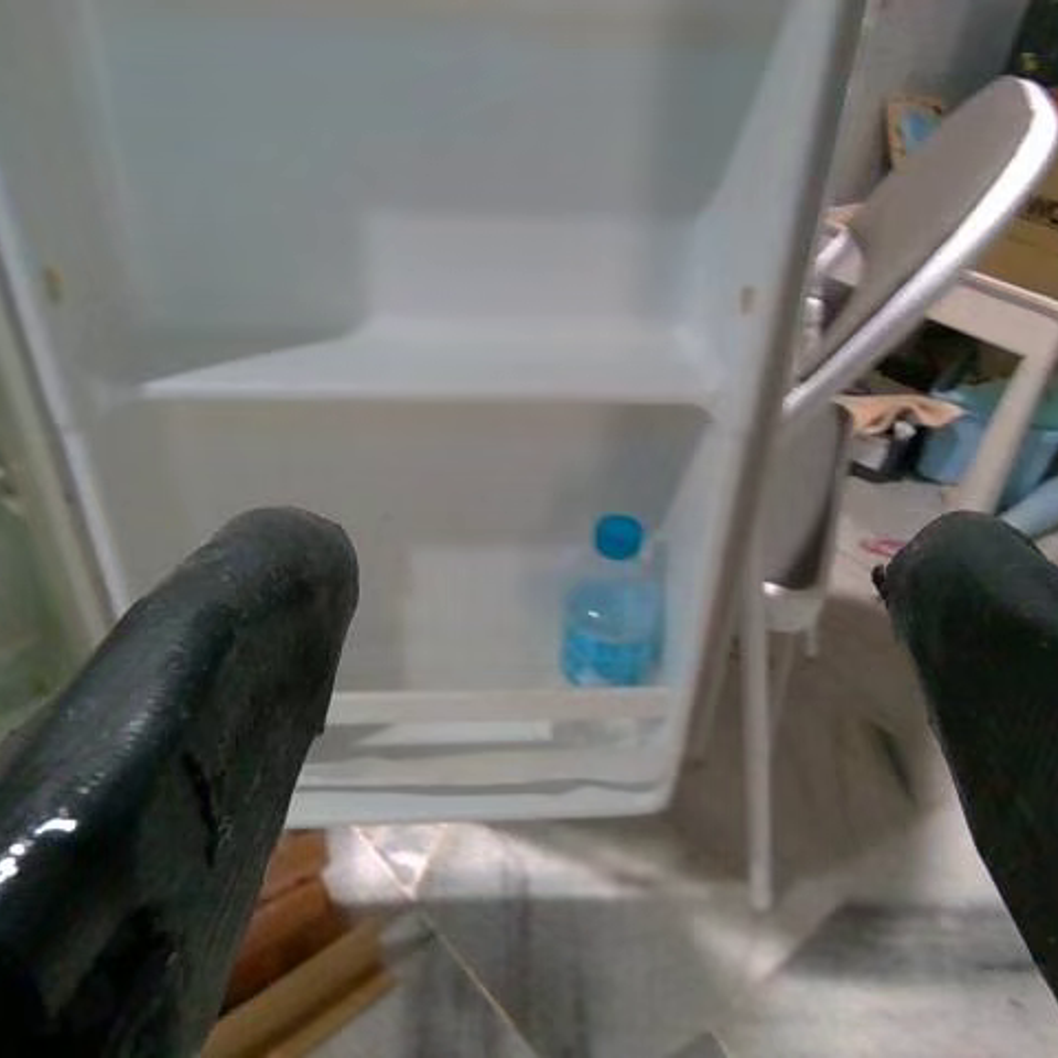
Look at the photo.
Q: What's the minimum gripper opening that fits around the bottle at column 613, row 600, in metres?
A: 0.063
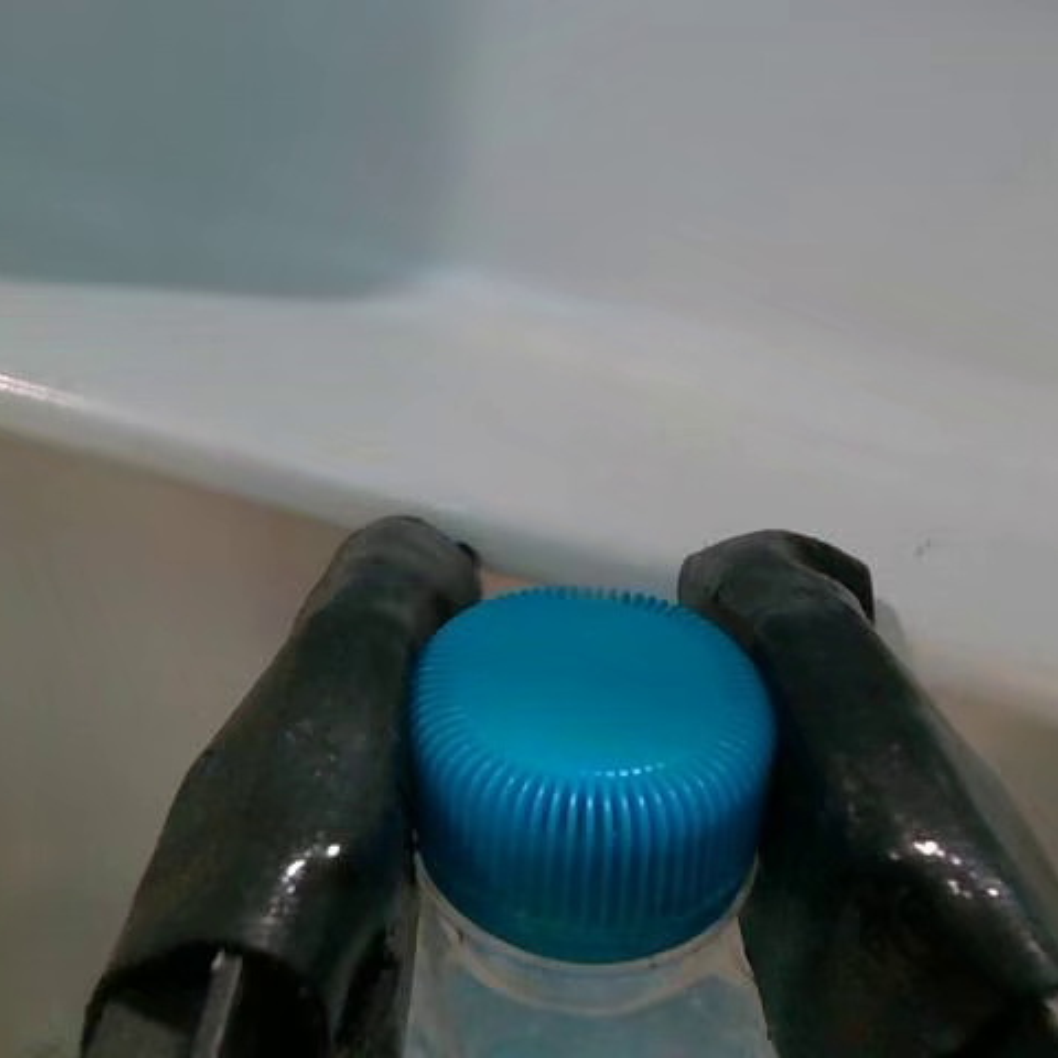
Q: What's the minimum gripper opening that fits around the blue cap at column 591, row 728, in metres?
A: 0.026
